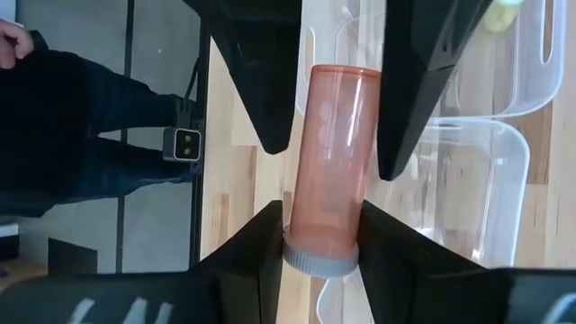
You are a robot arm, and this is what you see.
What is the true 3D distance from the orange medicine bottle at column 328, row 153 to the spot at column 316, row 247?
28 millimeters.
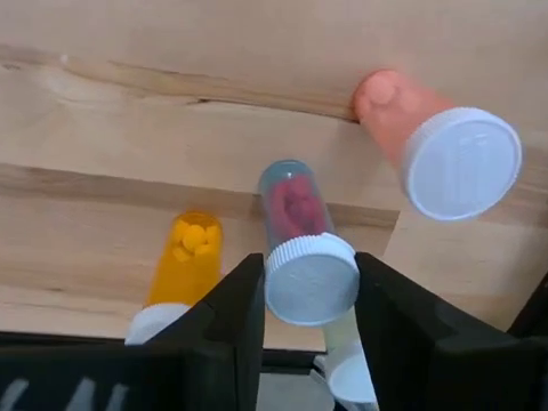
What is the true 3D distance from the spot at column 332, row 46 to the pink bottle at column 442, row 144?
65 millimeters.
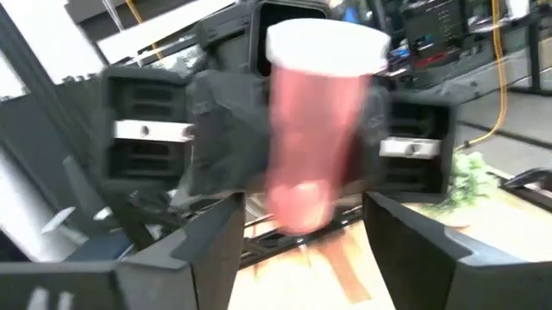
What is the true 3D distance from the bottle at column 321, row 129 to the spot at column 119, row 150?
119 millimeters.
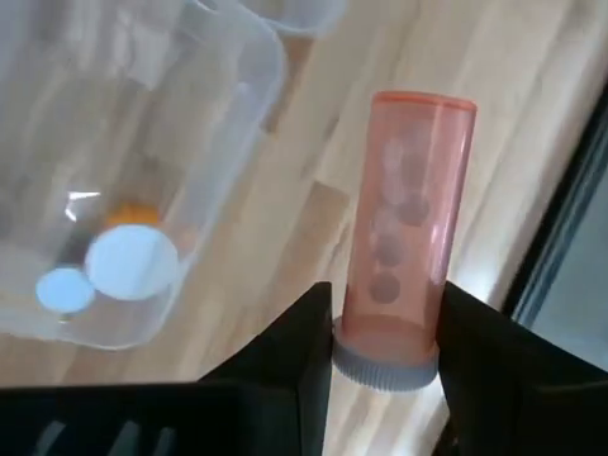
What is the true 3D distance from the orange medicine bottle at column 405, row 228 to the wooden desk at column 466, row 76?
329 millimeters.
